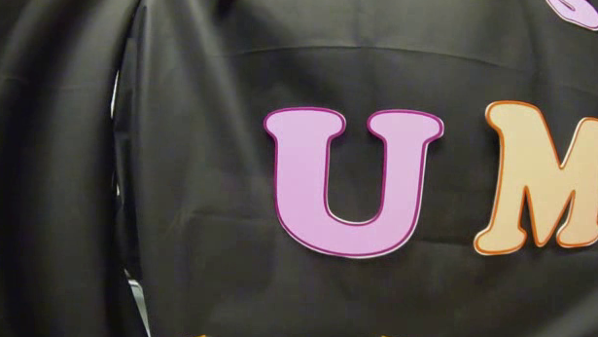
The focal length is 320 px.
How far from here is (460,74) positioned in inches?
19.31

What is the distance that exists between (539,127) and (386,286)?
444 millimetres

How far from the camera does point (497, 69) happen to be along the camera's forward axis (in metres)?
0.475

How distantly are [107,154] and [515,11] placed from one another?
89.3 centimetres

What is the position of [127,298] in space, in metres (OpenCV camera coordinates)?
(-0.360, 0.295, 0.522)

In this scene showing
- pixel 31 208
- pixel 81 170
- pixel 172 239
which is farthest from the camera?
pixel 172 239

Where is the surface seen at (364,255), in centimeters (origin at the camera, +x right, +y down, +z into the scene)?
(11.8, 17.5, 52.5)

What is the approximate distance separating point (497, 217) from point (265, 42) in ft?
1.882

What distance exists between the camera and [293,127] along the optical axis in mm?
561

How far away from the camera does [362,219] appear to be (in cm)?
53.5

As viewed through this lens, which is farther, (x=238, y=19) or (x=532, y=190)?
(x=238, y=19)

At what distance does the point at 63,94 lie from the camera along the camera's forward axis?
0.406 meters

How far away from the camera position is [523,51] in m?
0.464

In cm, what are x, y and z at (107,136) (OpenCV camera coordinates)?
(-35.3, -7.8, 49.8)

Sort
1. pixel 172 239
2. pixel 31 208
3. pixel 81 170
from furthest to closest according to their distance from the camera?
pixel 172 239
pixel 81 170
pixel 31 208

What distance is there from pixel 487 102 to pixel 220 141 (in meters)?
0.507

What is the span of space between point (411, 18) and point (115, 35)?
57.7cm

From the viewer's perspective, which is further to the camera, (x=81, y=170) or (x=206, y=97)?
(x=206, y=97)

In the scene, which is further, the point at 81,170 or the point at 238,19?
the point at 238,19

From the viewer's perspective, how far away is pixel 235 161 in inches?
22.84

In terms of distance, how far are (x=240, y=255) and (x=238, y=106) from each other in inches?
12.75

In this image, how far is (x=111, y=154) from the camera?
508mm

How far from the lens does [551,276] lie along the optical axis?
44.1 centimetres
